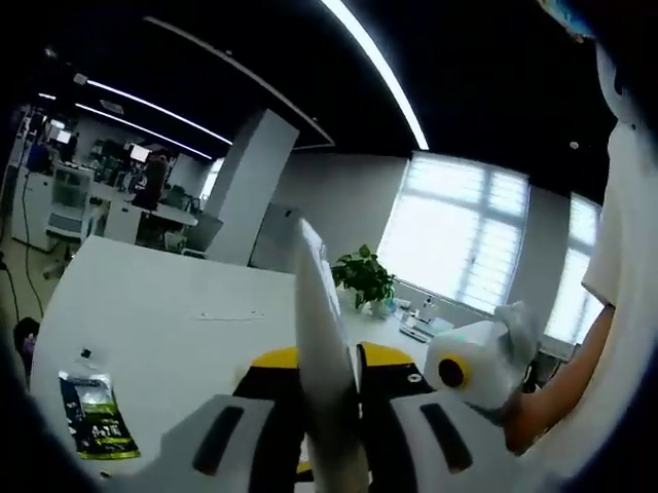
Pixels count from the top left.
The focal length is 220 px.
[INFO] pixel 325,210 distance from viewpoint (feet): 11
[INFO] pixel 325,210 to pixel 235,292 dist (feet): 9
[INFO] sensor-to-pixel 212,244 distance (feet): 9
